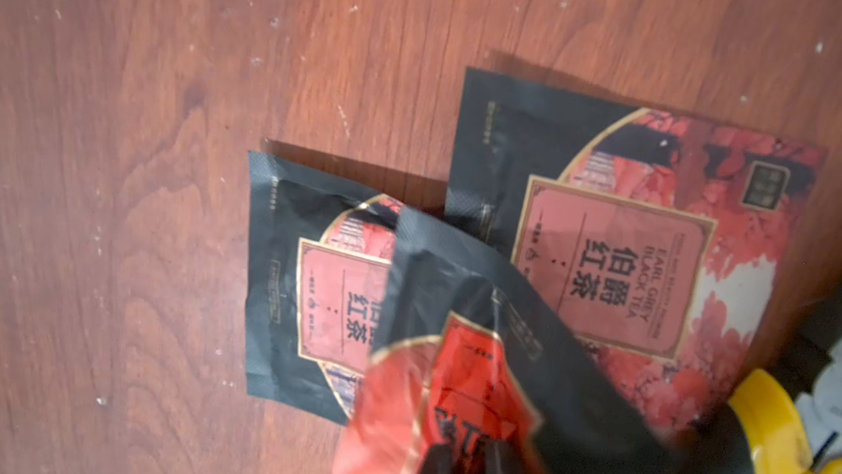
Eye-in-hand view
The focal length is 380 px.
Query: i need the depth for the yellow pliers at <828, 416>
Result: about 9.0 cm
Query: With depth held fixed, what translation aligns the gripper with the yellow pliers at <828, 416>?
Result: right by 8.4 cm; up by 1.5 cm
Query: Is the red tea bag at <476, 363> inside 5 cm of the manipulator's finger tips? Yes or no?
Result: yes
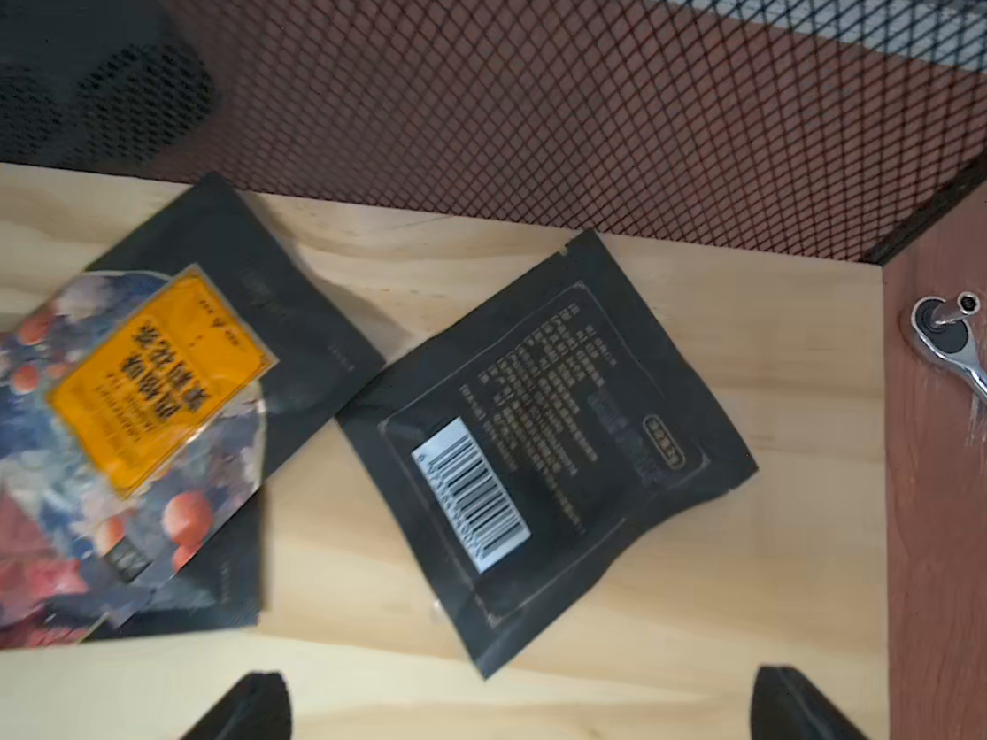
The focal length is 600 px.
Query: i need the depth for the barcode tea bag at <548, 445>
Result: about 16.1 cm
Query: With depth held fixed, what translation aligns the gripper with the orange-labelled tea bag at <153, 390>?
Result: left by 10.0 cm; up by 1.3 cm
